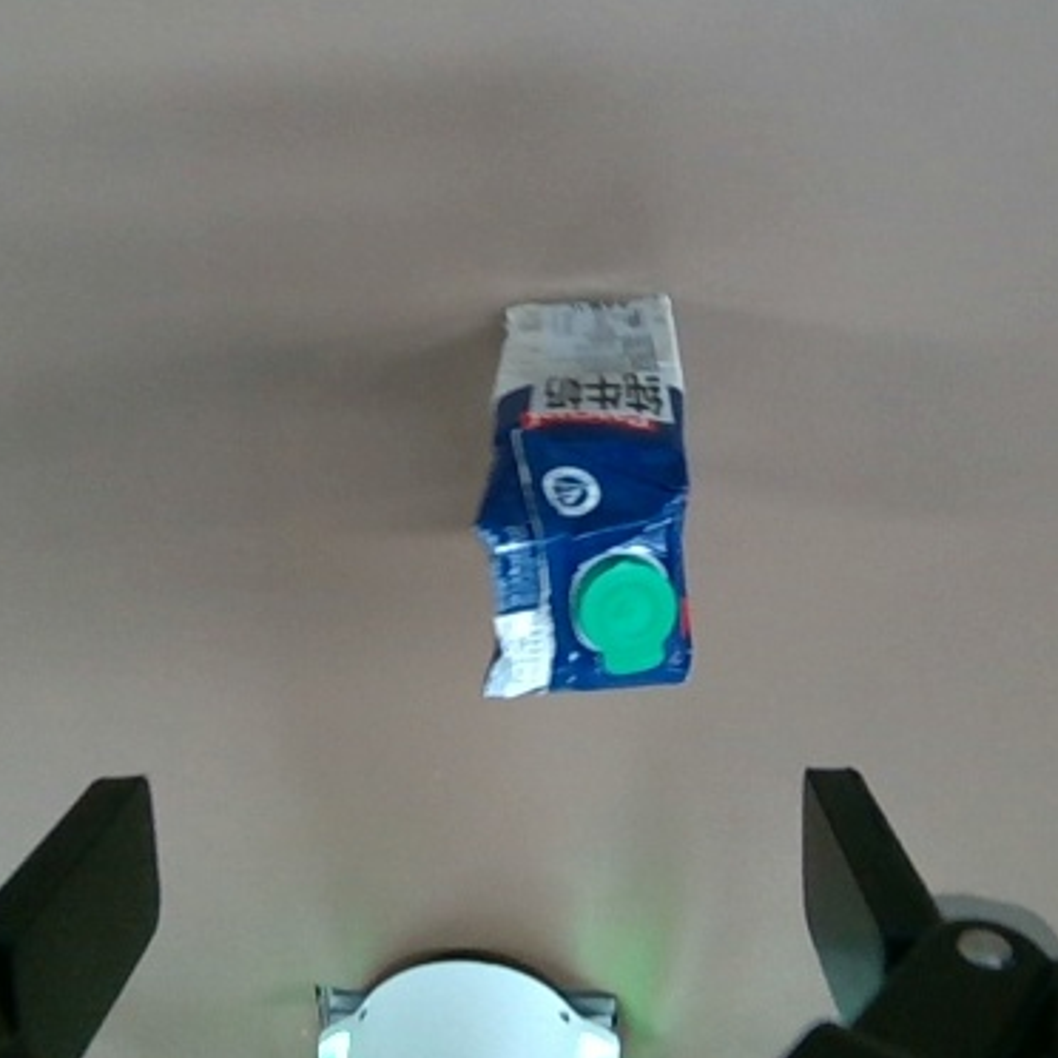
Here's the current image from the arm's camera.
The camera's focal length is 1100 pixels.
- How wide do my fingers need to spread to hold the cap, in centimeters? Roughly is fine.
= 3
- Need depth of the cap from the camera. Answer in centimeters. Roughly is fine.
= 34
